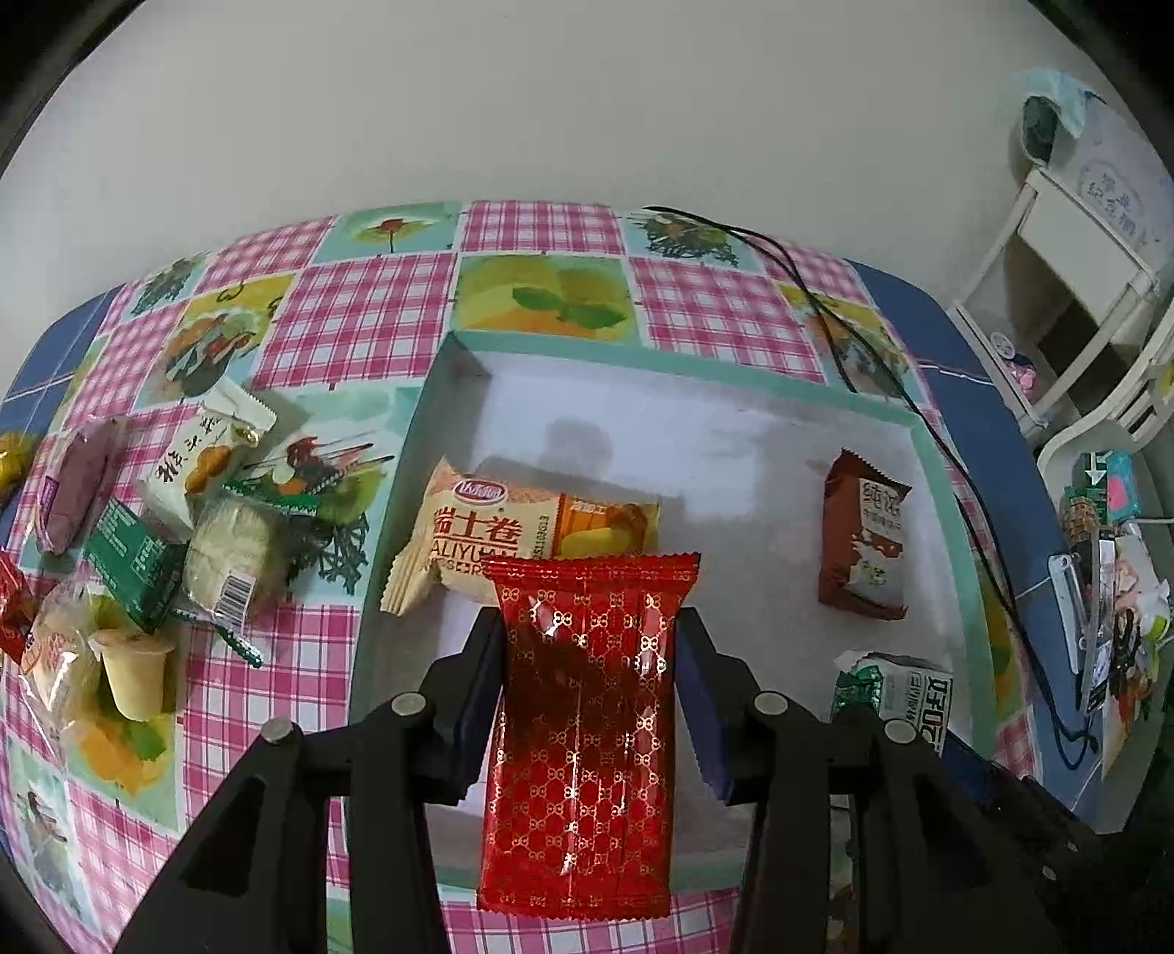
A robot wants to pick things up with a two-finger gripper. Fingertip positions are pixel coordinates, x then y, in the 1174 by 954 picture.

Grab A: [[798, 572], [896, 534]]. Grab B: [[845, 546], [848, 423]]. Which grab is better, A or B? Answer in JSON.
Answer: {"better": "A", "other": "finger_hits_object"}

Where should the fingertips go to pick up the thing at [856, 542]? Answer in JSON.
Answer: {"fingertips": [[785, 502], [912, 575]]}

